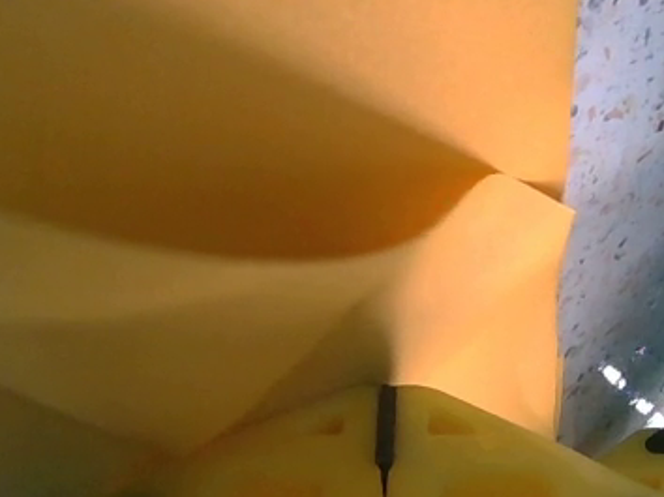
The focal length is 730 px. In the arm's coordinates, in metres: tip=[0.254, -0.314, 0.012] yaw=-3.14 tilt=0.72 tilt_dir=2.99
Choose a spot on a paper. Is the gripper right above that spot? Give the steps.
Paper: at (177, 32)
Where the gripper would land: (372, 414)
Error right in the image ≈ -0.018 m
Error up in the image ≈ 0.058 m
Image right, in the arm's axes = (cos(yaw), sin(yaw)) = (cos(-3.14), sin(-3.14)) = (-1.000, -0.002)
Image up, in the arm's axes = (-sin(yaw), cos(yaw)) = (0.002, -1.000)
Move = error right · image right + error up · image up = -0.018 · (-1.000, -0.002) + 0.058 · (0.002, -1.000) = (0.018, -0.058) m
Goal = tip + move = (0.254, -0.314) + (0.018, -0.058) = (0.272, -0.372) m
Length of the move = √(0.018² + (-0.058)²) = 0.061 m
Lined up (within 0.02 m)? 0.061 ≥ 0.02, so no
